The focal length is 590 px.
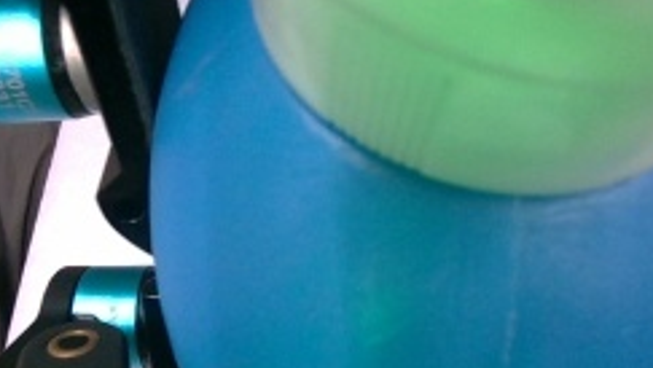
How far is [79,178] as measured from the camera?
0.323m

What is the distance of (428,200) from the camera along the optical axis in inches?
2.17

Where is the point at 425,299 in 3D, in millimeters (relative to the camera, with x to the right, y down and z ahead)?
(9, 11, 55)

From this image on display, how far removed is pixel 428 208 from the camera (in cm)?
5.5

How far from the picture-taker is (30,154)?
37.9cm

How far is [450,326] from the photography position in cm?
5.5

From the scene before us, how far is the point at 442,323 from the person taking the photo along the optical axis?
0.181 feet

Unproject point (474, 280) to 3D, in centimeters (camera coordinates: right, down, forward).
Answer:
(1.4, 0.9, 5.5)

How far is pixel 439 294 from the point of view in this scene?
0.055 m

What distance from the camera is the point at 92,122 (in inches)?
13.39

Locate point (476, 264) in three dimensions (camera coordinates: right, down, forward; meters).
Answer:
(0.014, 0.008, 0.055)

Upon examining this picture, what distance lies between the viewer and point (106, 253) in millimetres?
303
